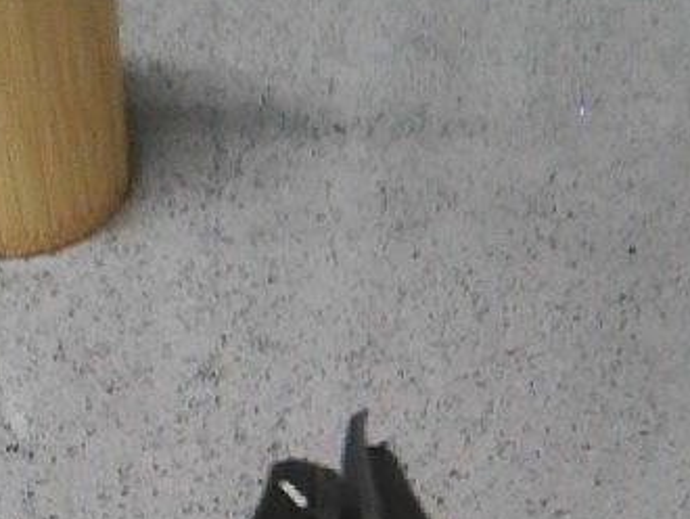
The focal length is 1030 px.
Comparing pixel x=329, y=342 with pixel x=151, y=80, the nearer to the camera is pixel x=329, y=342.
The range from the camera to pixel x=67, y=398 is 33.1cm.
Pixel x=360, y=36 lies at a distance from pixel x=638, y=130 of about 13.1cm.
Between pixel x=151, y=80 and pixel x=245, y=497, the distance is 20.3cm.
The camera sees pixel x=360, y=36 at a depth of 47.4cm.
